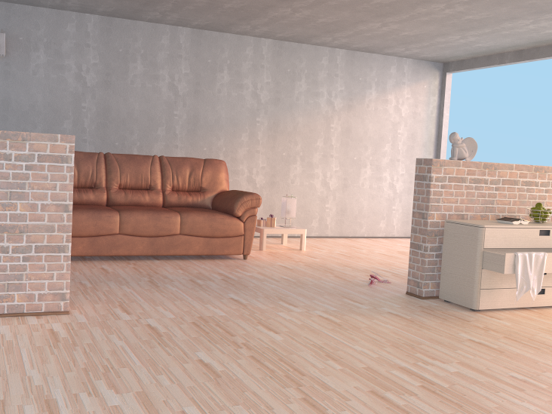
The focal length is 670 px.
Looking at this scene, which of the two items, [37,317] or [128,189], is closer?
[37,317]

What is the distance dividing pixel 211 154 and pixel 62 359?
516 centimetres

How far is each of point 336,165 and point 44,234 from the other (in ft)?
17.8

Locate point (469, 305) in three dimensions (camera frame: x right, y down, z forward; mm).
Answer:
(1361, 695, 4711)

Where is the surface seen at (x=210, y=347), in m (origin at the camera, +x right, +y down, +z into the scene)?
(-0.34, 0.72, 3.44)

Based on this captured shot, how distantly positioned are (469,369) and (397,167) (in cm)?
610

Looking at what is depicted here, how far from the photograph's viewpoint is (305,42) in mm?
8369

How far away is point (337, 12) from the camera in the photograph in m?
6.61

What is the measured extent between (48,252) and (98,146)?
382 centimetres

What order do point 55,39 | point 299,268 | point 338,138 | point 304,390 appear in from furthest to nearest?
1. point 338,138
2. point 55,39
3. point 299,268
4. point 304,390

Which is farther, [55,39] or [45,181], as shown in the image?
[55,39]

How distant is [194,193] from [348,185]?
8.87ft

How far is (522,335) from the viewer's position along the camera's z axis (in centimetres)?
409

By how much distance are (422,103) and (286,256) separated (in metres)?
3.61

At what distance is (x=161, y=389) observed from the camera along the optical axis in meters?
2.78

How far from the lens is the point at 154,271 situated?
559cm

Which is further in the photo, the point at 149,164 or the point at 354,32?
the point at 354,32

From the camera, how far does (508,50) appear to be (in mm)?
8167

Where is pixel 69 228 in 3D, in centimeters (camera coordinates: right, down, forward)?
(-121, 12, 392)

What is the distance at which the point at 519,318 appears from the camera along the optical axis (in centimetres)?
455

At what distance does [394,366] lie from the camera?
3296 millimetres

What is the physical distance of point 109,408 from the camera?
2541 mm

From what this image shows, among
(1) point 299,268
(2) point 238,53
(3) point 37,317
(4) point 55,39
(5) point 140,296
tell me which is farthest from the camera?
(2) point 238,53
